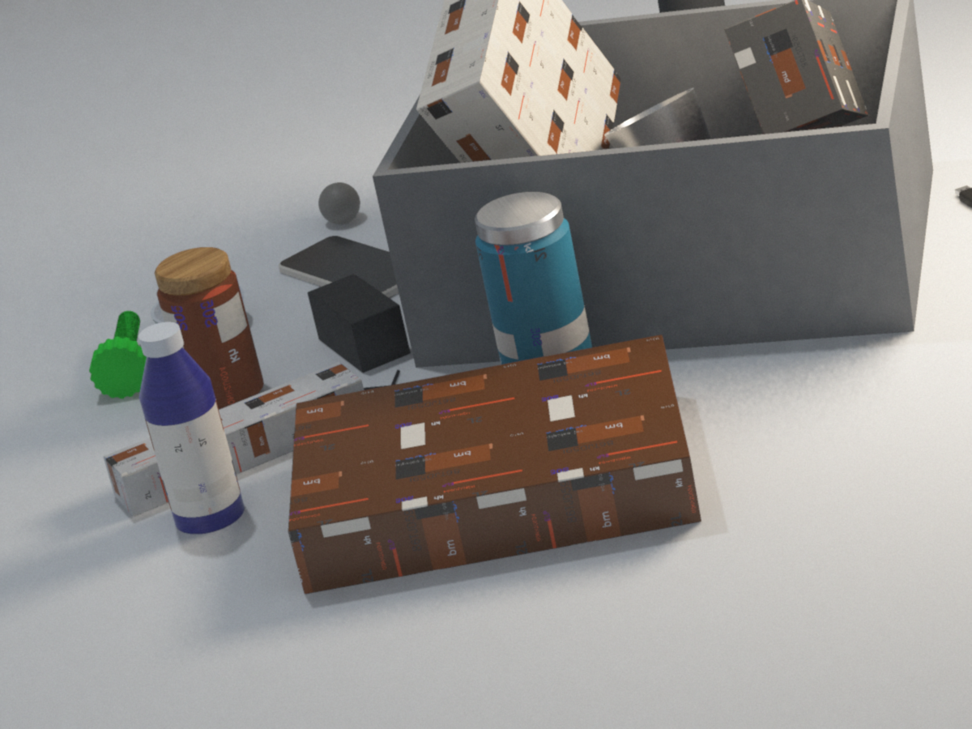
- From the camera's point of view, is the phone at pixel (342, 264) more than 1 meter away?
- Yes.
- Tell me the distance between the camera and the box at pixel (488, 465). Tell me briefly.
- Roughly 1.75 meters.
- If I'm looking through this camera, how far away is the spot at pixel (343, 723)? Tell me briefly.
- Looks like 1.59 meters.
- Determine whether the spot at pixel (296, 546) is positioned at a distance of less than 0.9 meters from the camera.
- No.
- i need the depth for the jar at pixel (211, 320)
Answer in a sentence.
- The camera is 1.98 meters from the jar at pixel (211, 320).
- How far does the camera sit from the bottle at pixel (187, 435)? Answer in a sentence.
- That's 1.81 meters.
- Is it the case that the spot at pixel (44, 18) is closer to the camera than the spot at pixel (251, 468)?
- No.
